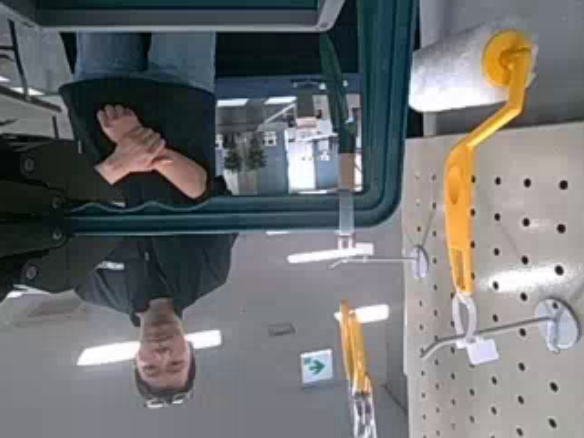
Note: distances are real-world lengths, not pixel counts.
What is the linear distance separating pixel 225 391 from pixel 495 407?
124.40 inches

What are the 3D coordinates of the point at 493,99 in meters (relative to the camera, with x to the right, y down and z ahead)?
(0.106, -0.063, 0.210)

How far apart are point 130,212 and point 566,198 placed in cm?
26.7

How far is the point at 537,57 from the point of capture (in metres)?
0.31

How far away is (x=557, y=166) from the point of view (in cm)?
26.2

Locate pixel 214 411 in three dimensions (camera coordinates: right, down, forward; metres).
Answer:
(-0.604, 1.498, 3.032)

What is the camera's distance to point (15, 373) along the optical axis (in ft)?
11.20

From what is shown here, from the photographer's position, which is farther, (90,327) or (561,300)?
(90,327)

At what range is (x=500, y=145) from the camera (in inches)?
12.13

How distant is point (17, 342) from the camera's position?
3.70m

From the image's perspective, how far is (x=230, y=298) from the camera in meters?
3.90

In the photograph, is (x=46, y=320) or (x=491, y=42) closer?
(x=491, y=42)

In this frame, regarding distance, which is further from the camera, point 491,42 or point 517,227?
point 517,227

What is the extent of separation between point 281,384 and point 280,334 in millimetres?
503

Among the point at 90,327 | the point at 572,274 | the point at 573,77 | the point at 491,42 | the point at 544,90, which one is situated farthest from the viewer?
the point at 90,327

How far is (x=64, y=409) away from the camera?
3165 millimetres

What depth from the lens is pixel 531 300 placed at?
0.962ft

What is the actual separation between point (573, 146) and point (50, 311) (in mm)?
4789

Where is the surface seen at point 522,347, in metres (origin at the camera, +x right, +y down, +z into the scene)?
(0.178, 0.100, 0.306)

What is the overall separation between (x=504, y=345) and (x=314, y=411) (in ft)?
9.60

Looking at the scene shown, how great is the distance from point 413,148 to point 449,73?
0.22 metres

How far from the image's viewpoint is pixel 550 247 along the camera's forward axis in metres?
0.27

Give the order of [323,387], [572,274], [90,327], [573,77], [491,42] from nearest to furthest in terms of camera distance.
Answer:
[491,42], [572,274], [573,77], [323,387], [90,327]
